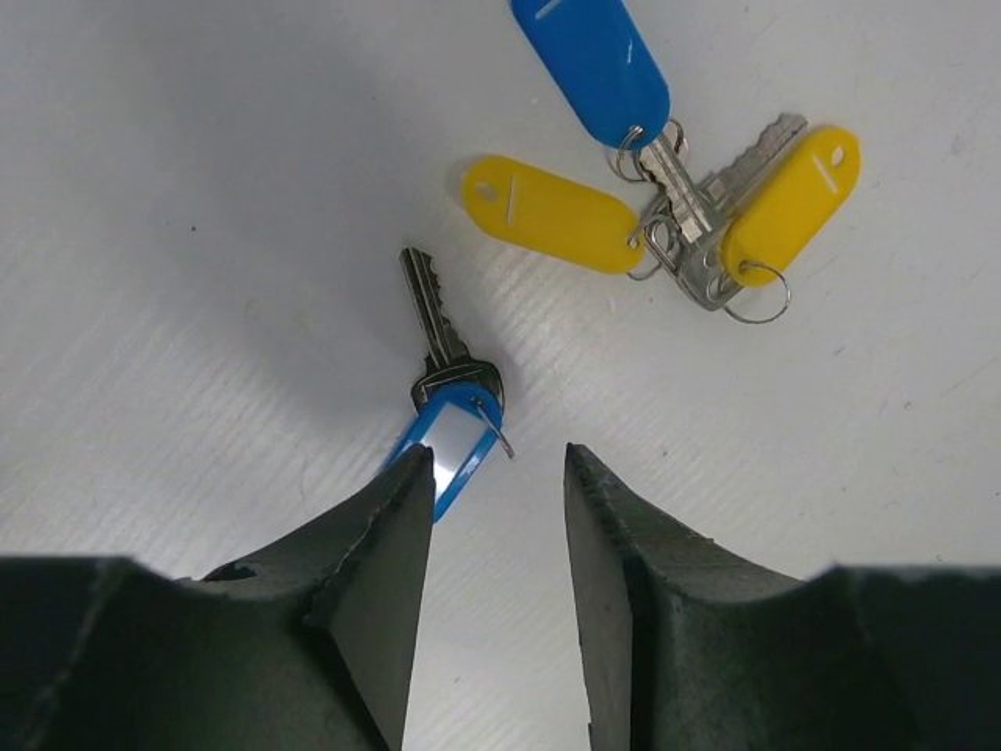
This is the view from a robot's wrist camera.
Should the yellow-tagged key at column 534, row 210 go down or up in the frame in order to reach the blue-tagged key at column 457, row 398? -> down
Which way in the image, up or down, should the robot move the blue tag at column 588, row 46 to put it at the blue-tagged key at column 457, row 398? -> down
